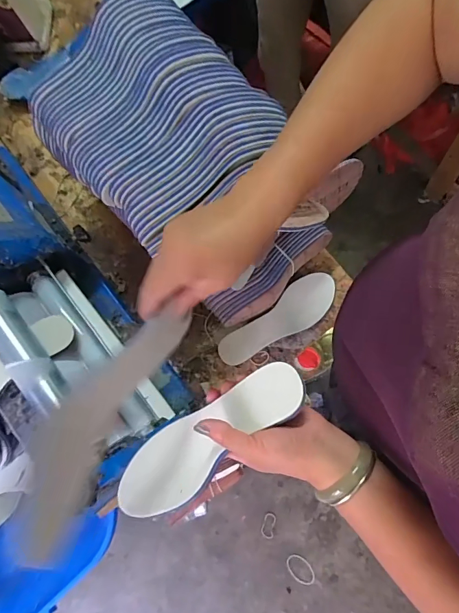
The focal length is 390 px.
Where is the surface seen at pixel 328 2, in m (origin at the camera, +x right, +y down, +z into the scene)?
(0.241, -0.713, 0.933)

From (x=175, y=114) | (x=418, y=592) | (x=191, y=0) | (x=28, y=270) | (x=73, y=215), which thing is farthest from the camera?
(x=191, y=0)

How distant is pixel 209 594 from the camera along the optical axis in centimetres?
122.1

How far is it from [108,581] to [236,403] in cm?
124.7

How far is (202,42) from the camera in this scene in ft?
1.652

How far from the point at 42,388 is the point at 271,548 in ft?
3.395

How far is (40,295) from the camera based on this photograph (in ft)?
2.099

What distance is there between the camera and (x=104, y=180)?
19.67 inches

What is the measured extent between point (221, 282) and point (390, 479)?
23.8 cm

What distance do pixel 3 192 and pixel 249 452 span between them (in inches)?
22.44

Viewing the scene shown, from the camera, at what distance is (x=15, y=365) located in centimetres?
52.8

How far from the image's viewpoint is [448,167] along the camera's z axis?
48.16 inches

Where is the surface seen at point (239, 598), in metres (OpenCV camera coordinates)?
(0.036, 0.934, 1.197)

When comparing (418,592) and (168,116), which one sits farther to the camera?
(168,116)

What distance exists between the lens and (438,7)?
0.887ft

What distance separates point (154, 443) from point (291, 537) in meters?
1.029

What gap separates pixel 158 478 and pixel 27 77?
86.5cm

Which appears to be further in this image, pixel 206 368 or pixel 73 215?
pixel 73 215

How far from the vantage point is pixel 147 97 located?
1.689ft

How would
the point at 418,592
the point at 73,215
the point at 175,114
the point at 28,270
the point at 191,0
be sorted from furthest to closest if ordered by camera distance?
the point at 191,0 → the point at 73,215 → the point at 28,270 → the point at 175,114 → the point at 418,592

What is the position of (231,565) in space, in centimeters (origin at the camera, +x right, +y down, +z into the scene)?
(1.3, 84.4, 122.7)

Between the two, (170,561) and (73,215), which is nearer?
(73,215)

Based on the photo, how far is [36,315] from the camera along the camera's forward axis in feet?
2.067
